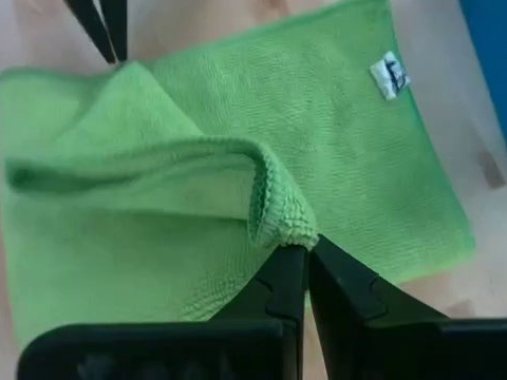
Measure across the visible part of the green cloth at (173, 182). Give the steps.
True size ≈ 22.5 cm
Edge pixels: (2, 217), (424, 131)
Size in pixels = √((424 - 2)² + (217 - 131)²) = 431 px
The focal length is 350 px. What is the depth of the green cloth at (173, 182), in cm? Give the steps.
Distance from the camera = focal length × true size / size in pixels = 350 × 22.5 / 431 = 18.3 cm
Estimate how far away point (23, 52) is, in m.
0.20
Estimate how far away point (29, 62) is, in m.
0.20
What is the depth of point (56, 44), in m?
0.20
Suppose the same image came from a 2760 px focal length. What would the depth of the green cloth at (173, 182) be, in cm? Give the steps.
Distance from the camera = focal length × true size / size in pixels = 2760 × 22.5 / 431 = 144.1 cm
